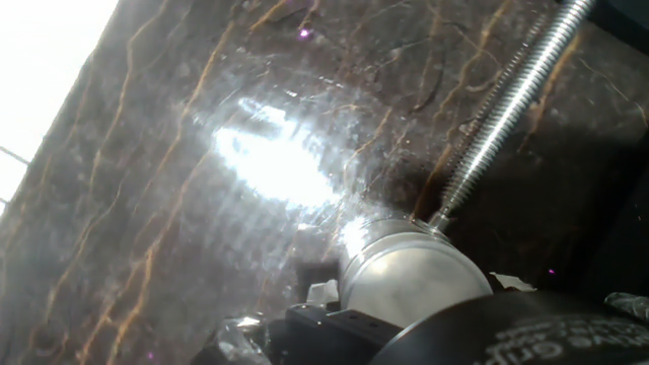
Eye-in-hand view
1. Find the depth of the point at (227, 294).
About 10.7 inches.
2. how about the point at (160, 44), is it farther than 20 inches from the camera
no
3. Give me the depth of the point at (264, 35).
Close to 10.7 inches.
